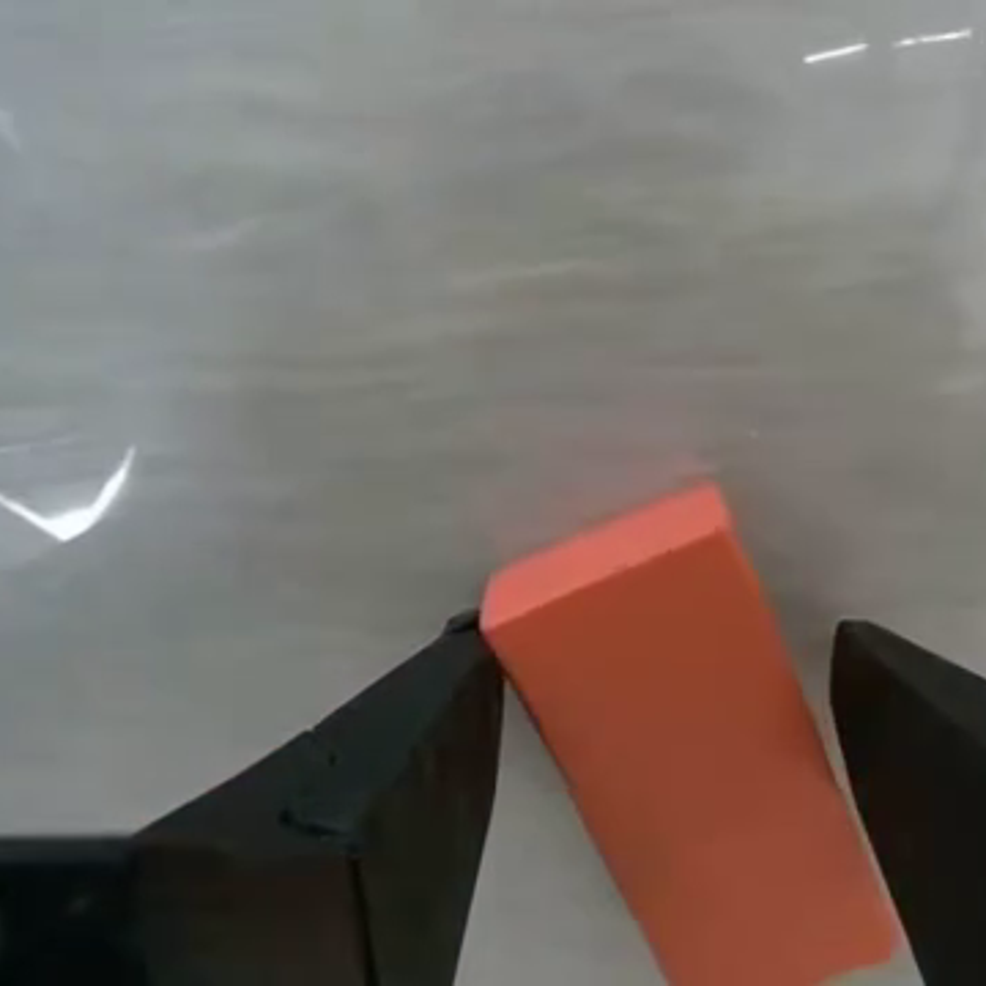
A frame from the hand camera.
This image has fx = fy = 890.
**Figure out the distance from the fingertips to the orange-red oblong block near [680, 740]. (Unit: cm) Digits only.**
1.6

